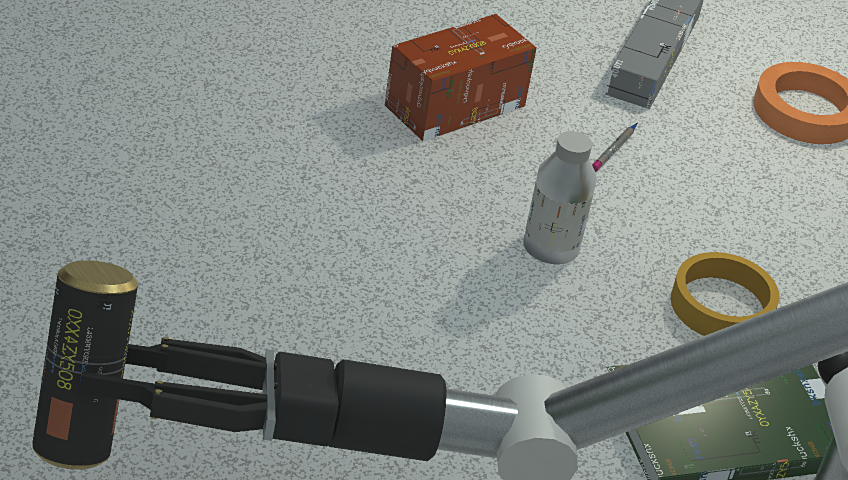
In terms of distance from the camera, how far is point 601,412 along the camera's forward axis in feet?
3.809

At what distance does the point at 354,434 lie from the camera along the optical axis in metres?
1.152

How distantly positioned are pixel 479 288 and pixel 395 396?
1.137 ft

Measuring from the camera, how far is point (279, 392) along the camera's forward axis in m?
1.131

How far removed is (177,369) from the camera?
1.187 m

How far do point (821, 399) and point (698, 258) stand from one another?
181 millimetres

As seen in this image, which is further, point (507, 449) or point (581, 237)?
point (581, 237)

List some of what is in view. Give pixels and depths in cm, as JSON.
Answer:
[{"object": "pen", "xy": [613, 147], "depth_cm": 165.5}]

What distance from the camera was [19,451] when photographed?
128.3 cm

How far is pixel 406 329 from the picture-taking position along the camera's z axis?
1437 millimetres

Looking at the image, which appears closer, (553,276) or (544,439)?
(544,439)

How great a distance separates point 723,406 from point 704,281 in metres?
0.176

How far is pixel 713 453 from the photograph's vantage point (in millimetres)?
1345

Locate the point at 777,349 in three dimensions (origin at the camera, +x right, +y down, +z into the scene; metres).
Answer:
(0.233, 0.072, 1.126)

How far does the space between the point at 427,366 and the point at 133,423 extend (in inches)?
9.72

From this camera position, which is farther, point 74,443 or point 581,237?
point 581,237

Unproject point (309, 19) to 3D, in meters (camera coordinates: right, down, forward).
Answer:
(-0.119, -0.229, 1.773)

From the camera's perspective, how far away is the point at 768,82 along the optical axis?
1.746 meters
